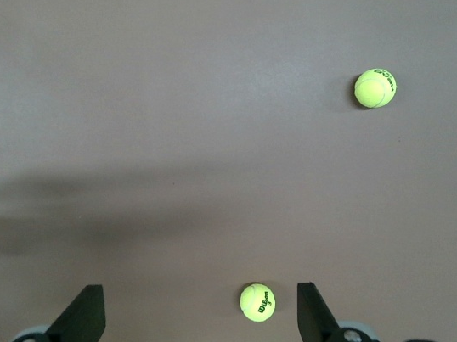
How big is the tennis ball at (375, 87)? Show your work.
True span: about 6.4 cm
Opposite edges: (375, 69), (375, 107)
Apparent span = 107 - 69 = 38 px
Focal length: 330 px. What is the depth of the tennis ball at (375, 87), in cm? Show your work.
Depth = focal length * true span / apparent span = 330 * 6.4 / 38 = 55.6 cm
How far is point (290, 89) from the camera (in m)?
0.605
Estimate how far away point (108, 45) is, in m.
0.597
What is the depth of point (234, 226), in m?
0.648
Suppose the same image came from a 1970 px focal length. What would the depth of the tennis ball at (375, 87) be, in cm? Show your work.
Depth = focal length * true span / apparent span = 1970 * 6.4 / 38 = 331.8 cm
